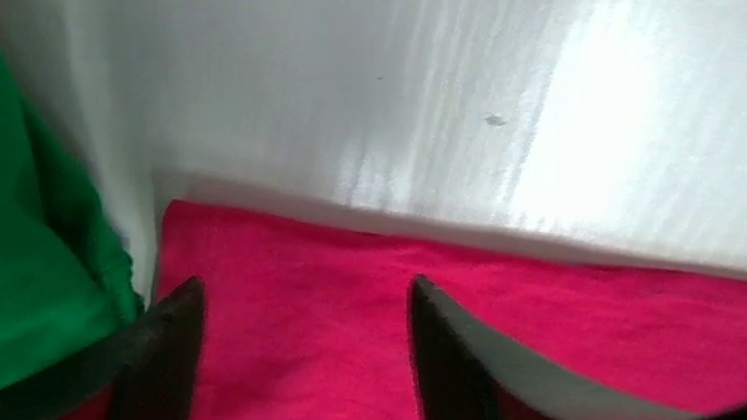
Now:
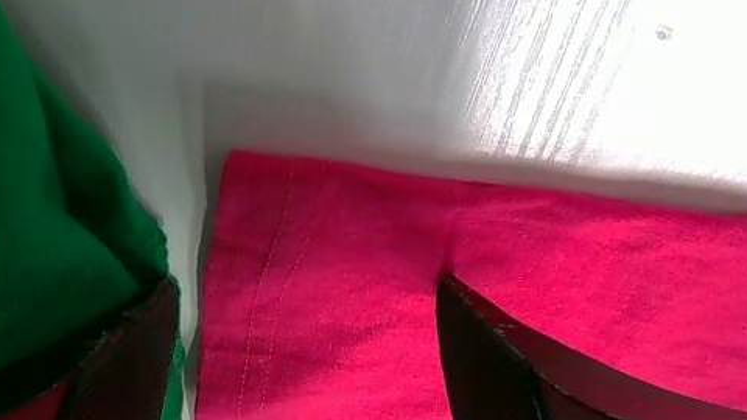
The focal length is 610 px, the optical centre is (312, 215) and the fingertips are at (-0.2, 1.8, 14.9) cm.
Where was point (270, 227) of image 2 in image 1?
[203, 265]
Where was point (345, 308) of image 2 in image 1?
[273, 341]
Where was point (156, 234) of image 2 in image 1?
[121, 255]
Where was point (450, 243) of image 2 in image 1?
[352, 284]
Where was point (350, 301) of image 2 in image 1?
[276, 334]
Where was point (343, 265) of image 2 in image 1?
[266, 301]
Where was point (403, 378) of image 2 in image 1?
[329, 413]
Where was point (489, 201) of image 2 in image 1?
[377, 248]
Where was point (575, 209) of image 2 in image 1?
[443, 256]
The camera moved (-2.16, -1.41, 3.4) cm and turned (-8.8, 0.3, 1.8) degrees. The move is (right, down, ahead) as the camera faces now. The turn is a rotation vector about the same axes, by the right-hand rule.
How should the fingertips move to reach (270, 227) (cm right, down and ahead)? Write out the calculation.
Same point in image 1: (203, 265)
Lens distortion: small
Without the rotation = (203, 265) rotated by (8.8, -0.3, -1.8) degrees = (200, 175)
Parallax in x = 200 - 270 = -70 px
Pixels from centre = 200 - 312 = -112 px
Depth = (focal length × move right - pixels from centre × move ahead) / parallax = (610 × (-2.16) - (-112) × 3.4) / (-70) = (-1317.6 - (-380.8)) / (-70) = -936.8 / (-70) = 13.4 cm
Right of the camera = (x - centre x) × depth / focal length = (270 - 312) × 13.4 / 610 = -0.9 cm
Down from the camera = (y - centre y) × depth / focal length = (227 - 215) × 13.4 / 610 = 0.3 cm
Offset = (right, down, depth) - fingertips = (-0.9, 0.3, 13.4) - (-0.2, 1.8, 14.9) = (-0.7, -1.5, -1.5) cm
Between the fingers? no
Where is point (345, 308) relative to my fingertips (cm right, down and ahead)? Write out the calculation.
Same point in image 1: (273, 341)
Lens distortion: small
Without the rotation = (273, 341) rotated by (8.8, -0.3, -1.8) degrees = (273, 247)
Parallax in x = 273 - 345 = -72 px
Pixels from centre = 273 - 312 = -39 px
Depth = (focal length × move right - pixels from centre × move ahead) / parallax = (610 × (-2.16) - (-39) × 3.4) / (-72) = (-1317.6 - (-132.6)) / (-72) = -1185 / (-72) = 16.5 cm
Right of the camera = (x - centre x) × depth / focal length = (345 - 312) × 16.5 / 610 = 0.9 cm
Down from the camera = (y - centre y) × depth / focal length = (308 - 215) × 16.5 / 610 = 2.5 cm
Offset = (right, down, depth) - fingertips = (0.9, 2.5, 16.5) - (-0.2, 1.8, 14.9) = (1.1, 0.7, 1.6) cm
Between the fingers? maybe
